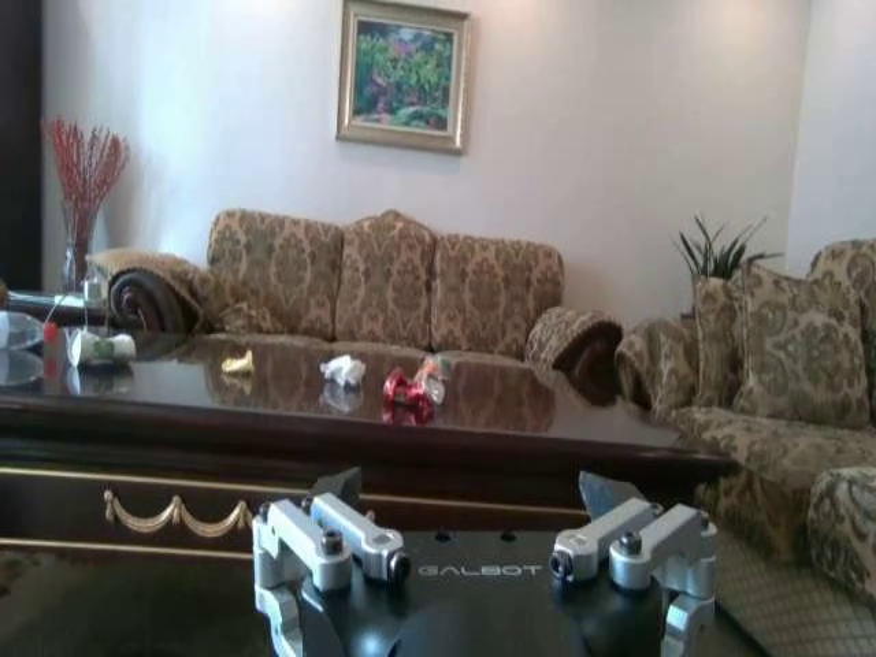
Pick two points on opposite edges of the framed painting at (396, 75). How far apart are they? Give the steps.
Physical size ~ 79.3 cm
Edges: (341, 72), (468, 80)
Size in the image = sqrt((468 - 341)**2 + (80 - 72)**2) = 127 px
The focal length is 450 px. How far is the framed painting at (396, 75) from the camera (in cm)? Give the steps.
Depth = focal length * physical size / size in the image = 450 * 79.3 / 127 = 281.0 cm
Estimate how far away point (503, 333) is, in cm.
249.3
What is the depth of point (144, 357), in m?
0.989
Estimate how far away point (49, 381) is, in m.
0.769
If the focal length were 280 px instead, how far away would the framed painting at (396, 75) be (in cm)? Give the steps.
Depth = focal length * physical size / size in the image = 280 * 79.3 / 127 = 174.8 cm
